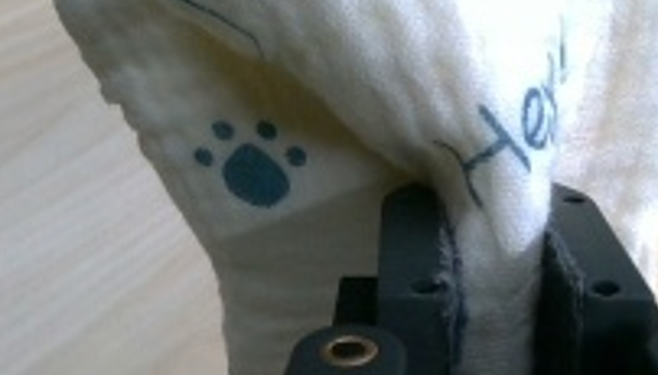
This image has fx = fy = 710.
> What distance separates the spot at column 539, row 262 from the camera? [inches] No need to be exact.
Approx. 4 in.
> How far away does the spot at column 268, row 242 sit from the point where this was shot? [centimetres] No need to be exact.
Approx. 12 cm.
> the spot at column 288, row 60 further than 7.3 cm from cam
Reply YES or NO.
YES.
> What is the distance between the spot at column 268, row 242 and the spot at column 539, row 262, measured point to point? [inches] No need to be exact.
Approx. 2 in.
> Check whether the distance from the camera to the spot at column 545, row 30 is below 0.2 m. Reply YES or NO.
YES.
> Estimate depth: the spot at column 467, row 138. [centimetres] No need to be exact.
Approx. 9 cm.
